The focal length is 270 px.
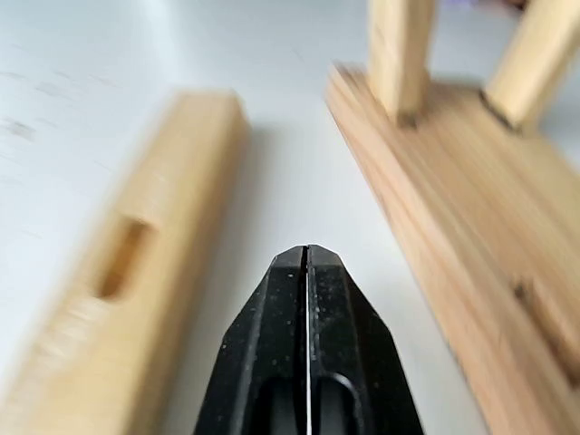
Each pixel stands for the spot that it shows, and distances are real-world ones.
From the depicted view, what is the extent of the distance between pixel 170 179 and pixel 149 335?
0.246 feet

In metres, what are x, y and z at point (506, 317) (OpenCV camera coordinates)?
(0.083, 0.033, 0.111)

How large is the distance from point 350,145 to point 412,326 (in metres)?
0.142

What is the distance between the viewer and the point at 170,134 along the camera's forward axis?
0.158 m

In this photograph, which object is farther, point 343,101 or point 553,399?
point 343,101

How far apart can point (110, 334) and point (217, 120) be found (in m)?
0.128

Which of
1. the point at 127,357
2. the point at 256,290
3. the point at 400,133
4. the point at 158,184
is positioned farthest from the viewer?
the point at 400,133

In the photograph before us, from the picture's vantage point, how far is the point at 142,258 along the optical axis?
0.114 metres

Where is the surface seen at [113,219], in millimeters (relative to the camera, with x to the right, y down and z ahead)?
(-86, -7, 127)

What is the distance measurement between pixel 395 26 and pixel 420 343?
0.562 ft

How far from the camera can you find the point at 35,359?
0.297 ft

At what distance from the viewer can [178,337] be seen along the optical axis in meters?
0.109

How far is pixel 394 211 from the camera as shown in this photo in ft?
0.546

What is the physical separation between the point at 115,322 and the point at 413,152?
0.176 meters

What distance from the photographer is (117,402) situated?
0.282 ft

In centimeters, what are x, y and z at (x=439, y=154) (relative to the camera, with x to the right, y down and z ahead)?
(8.9, -5.1, 17.4)

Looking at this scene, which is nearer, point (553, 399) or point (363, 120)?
point (553, 399)

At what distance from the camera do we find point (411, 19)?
0.497 ft

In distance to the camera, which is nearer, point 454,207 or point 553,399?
point 553,399

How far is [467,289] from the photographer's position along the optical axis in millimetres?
121

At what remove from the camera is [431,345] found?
127 millimetres

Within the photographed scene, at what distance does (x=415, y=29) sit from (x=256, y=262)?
0.518 feet

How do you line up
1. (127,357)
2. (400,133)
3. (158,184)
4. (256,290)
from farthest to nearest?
1. (400,133)
2. (158,184)
3. (127,357)
4. (256,290)
